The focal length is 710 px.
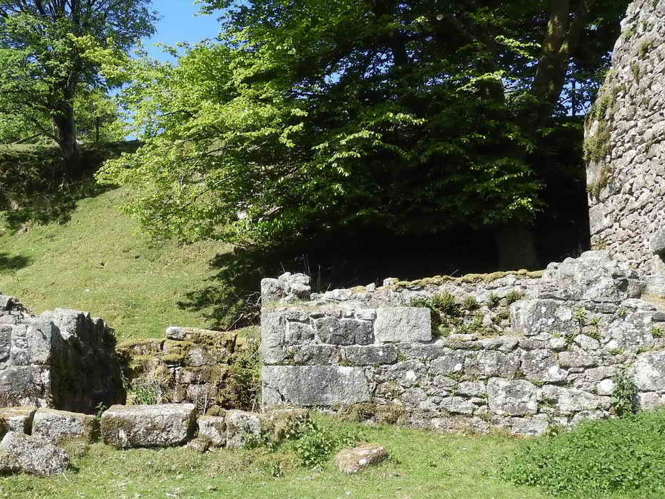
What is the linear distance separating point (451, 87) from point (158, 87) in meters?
6.84

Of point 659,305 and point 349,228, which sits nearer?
point 659,305

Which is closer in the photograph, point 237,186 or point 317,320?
point 317,320

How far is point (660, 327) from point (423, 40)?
463 inches

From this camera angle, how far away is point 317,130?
53.6 ft

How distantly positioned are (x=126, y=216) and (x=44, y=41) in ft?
25.6

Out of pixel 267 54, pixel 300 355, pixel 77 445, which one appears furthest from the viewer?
pixel 267 54

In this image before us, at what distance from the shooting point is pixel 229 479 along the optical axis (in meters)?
6.68

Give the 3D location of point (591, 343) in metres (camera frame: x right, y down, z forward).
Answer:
(2.92, 1.07, 8.32)

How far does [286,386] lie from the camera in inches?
331

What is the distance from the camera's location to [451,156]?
1639 centimetres

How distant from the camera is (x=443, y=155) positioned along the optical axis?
16.5m

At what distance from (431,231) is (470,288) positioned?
5652 mm

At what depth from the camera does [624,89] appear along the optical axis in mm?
12901

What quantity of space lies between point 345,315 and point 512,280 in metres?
3.90

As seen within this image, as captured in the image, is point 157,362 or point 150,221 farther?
point 150,221

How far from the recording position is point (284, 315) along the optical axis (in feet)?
28.0

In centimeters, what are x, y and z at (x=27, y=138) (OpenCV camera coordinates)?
(-1265, -459, 2828)

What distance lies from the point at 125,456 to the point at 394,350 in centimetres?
332

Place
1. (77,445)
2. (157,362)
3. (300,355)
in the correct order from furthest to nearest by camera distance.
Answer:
(157,362), (300,355), (77,445)

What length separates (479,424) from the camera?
27.2ft

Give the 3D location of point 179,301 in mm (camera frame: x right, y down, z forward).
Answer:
(-4005, 1354, 18189)

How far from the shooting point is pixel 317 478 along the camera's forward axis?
22.4 feet
